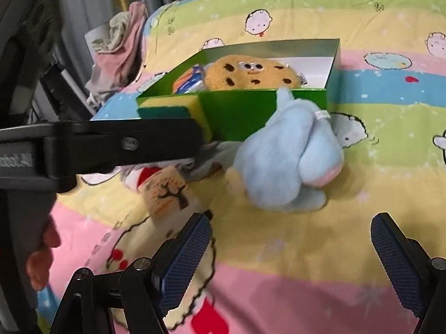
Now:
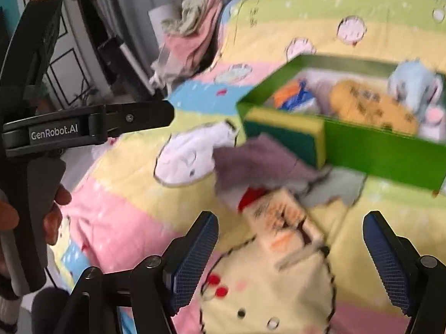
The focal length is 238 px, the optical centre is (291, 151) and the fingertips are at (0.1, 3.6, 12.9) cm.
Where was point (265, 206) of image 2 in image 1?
[153, 182]
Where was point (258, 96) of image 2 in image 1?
[158, 88]
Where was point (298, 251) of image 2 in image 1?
[176, 215]
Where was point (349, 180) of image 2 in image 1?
[232, 149]
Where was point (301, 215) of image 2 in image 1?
[182, 184]
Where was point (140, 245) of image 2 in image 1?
[70, 240]
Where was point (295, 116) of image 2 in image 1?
[180, 95]
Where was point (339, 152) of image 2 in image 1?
[225, 125]
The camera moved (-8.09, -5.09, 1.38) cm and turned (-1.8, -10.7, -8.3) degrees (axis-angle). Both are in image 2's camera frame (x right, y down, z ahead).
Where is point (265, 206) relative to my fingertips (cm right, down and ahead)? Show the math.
In image 1: (153, 182)
Lens distortion: too large to triangulate
Estimated depth ~ 23.8 cm
Right of the camera ~ -2.6 cm
Down from the camera ~ 5.7 cm
From the fingertips = (right, down, depth) - fingertips = (-2.6, 5.7, 23.8) - (0.1, 3.6, 12.9) = (-2.7, 2.1, 10.9) cm
Would the fingertips close on that exact spot? no
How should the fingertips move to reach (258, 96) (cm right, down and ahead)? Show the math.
In image 1: (158, 88)
Lens distortion: too large to triangulate
Estimated depth ~ 34.4 cm
Right of the camera ~ -4.8 cm
Down from the camera ~ -8.3 cm
From the fingertips = (right, down, depth) - fingertips = (-4.8, -8.3, 34.4) - (0.1, 3.6, 12.9) = (-4.9, -11.9, 21.5) cm
Would the fingertips close on that exact spot? no
